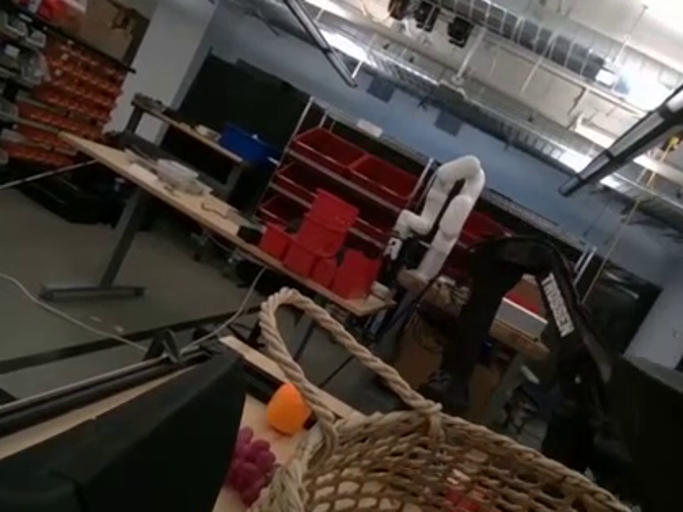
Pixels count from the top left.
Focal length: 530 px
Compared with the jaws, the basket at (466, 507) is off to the right.
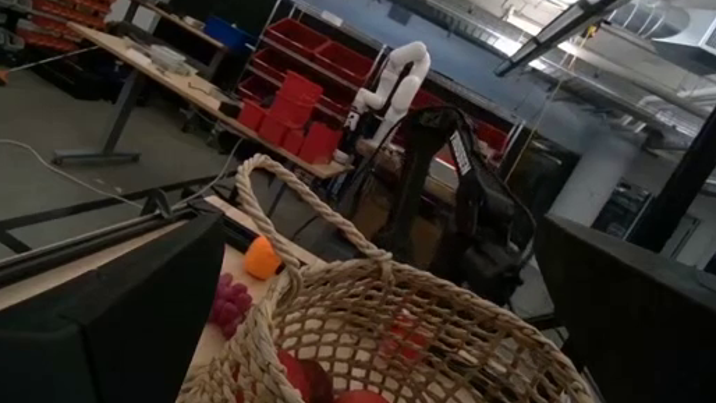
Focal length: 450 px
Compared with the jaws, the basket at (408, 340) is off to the right.
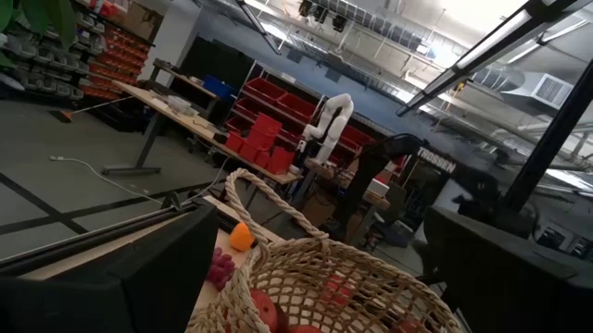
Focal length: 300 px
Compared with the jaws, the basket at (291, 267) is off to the left.
